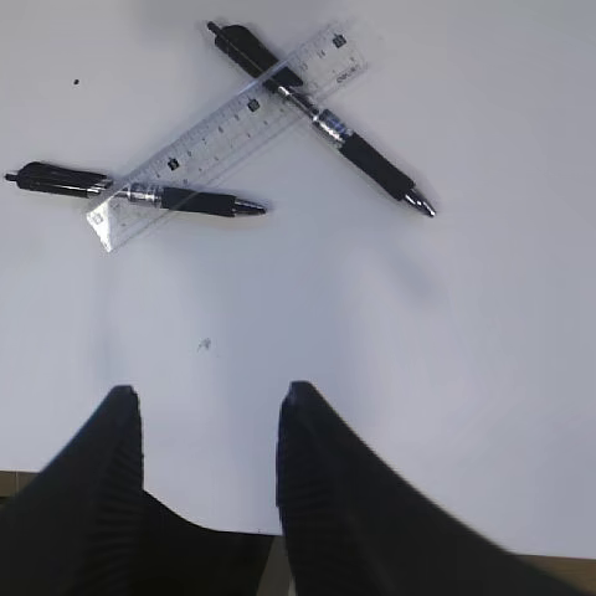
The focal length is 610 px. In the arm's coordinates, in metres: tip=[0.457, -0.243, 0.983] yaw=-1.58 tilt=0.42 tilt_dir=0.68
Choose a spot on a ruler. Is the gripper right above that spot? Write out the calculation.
Ruler: pixel (234, 118)
Spot straight below the gripper: (302, 285)
Offset right in the picture ≈ -0.035 m
Offset up in the picture ≈ 0.084 m
Picture right, in the arm's axes = (cos(yaw), sin(yaw)) = (cos(-1.58), sin(-1.58)) = (-0.009, -1.000)
Picture up, in the arm's axes = (-sin(yaw), cos(yaw)) = (1.000, -0.009)
Move = offset right × picture right + offset up × picture up = -0.035 × (-0.009, -1.000) + 0.084 × (1.000, -0.009) = (0.084, 0.034) m
New position = tip + move = (0.457, -0.243) + (0.084, 0.034) = (0.541, -0.209) m
Distance to move = √(0.084² + 0.034²) = 0.091 m
Lined up (within 0.02 m)? 0.091 ≥ 0.02, so no
